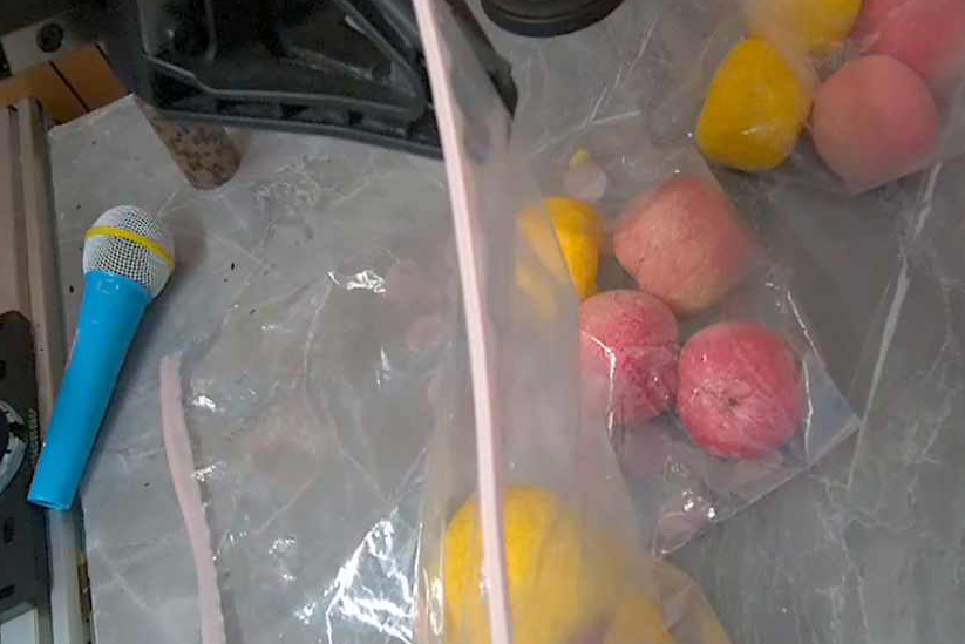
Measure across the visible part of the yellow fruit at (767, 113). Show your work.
Real span ≈ 5.5 cm
Edge pixels: (708, 87), (801, 128)
Apparent span = sqrt((801 - 708)^2 + (128 - 87)^2) = 102 px
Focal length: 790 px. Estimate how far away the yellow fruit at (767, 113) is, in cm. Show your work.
Distance from the camera = focal length * real span / apparent span = 790 * 5.5 / 102 = 42.6 cm
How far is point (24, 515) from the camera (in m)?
0.446
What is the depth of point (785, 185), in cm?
46.5
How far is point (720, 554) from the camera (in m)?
0.375
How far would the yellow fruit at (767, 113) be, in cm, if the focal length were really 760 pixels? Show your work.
Distance from the camera = focal length * real span / apparent span = 760 * 5.5 / 102 = 41.0 cm
